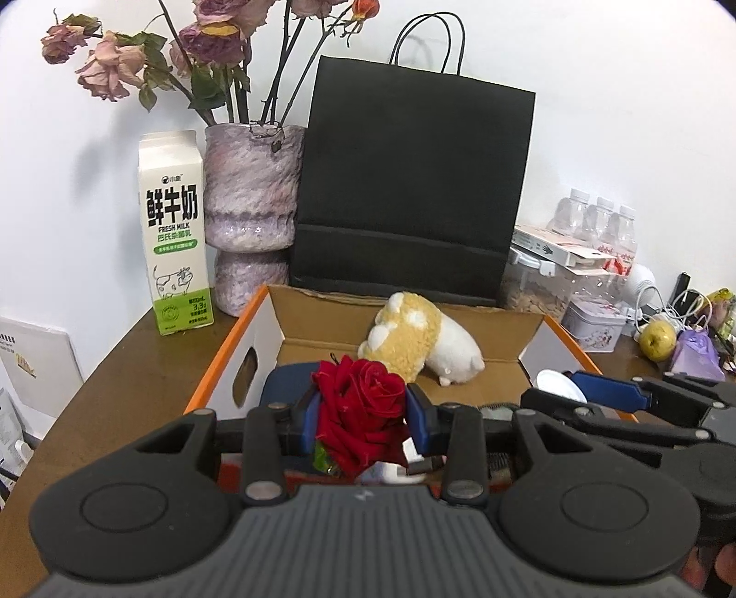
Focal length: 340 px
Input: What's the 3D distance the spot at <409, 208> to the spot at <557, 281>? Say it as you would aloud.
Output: twenty-two centimetres
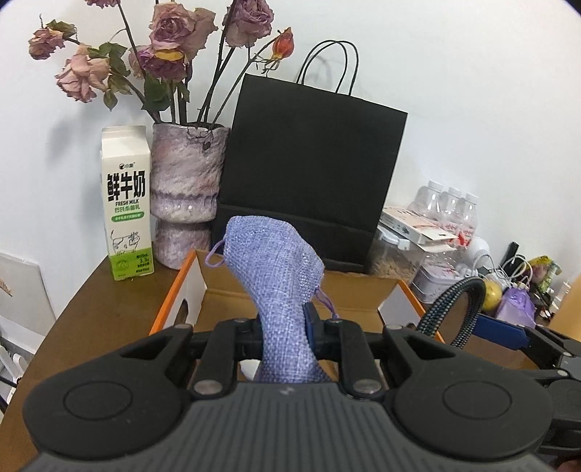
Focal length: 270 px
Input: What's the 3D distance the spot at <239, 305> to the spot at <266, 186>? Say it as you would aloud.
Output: eighteen centimetres
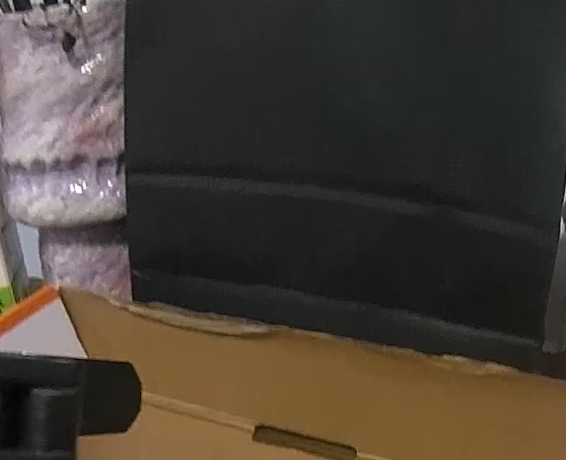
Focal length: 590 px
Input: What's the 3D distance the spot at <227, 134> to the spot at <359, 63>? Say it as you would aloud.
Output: nine centimetres
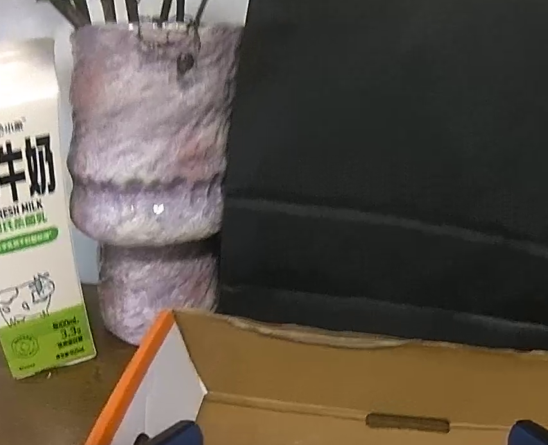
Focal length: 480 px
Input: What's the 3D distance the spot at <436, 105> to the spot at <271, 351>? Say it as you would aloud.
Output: eighteen centimetres
